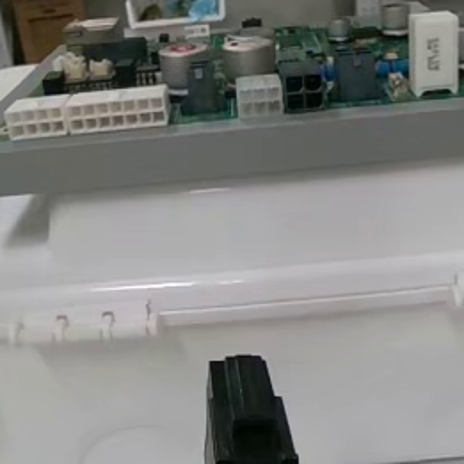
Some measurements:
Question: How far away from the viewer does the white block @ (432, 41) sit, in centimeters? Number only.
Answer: 21.5

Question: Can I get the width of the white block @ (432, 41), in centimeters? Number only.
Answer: 1.5

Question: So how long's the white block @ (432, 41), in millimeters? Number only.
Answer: 24

